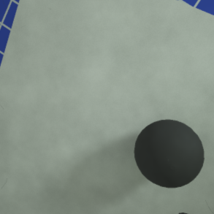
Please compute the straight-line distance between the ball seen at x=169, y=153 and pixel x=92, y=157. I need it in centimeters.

The distance from the ball seen at x=169, y=153 to pixel x=92, y=157 is 9.6 centimeters.

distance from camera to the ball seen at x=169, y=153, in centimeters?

From the lens, the ball seen at x=169, y=153 is about 13.2 centimeters away.

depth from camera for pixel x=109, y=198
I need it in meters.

Pixel x=109, y=198 lies at roughly 0.206 meters from the camera.

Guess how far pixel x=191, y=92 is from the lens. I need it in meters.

In camera coordinates, pixel x=191, y=92 has a depth of 0.175 meters.

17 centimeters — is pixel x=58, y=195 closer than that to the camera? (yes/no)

no

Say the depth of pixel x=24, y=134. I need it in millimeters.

The range from the camera to pixel x=24, y=134 is 214 millimeters.

